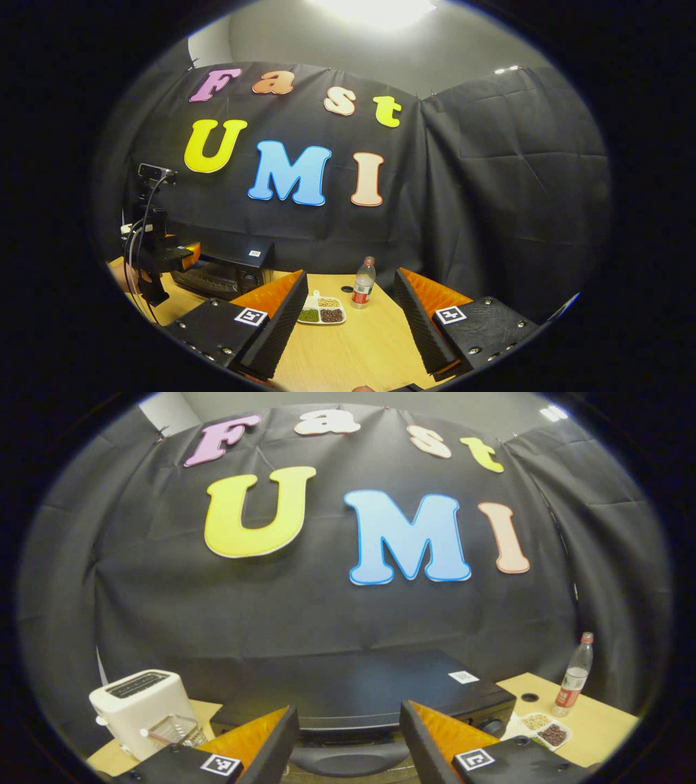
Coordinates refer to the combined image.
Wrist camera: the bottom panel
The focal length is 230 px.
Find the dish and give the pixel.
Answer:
(545, 732)

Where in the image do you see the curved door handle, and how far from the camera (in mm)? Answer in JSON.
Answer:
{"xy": [350, 758], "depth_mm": 138}

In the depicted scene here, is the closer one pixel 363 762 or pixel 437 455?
pixel 363 762

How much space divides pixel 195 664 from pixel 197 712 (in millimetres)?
161

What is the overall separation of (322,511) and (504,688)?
31.86 inches

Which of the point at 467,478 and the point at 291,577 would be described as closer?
the point at 291,577

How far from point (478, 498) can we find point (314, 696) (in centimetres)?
88.8

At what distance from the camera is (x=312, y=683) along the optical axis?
28.5cm

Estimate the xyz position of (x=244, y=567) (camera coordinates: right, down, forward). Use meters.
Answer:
(-0.267, -0.064, 0.528)

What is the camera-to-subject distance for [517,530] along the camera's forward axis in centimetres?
67.4

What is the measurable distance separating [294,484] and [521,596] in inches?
34.07

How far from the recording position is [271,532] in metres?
0.55

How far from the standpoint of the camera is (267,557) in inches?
21.33

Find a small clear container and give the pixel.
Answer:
(176,732)

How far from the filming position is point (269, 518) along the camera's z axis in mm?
571

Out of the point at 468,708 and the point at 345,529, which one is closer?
the point at 468,708

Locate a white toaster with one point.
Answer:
(142, 710)

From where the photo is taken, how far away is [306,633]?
532mm

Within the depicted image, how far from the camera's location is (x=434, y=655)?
376 mm

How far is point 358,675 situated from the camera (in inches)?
12.22

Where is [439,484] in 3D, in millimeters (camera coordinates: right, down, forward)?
(321, -423, 660)

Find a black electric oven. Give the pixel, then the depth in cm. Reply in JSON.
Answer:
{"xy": [356, 694], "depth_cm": 24.2}
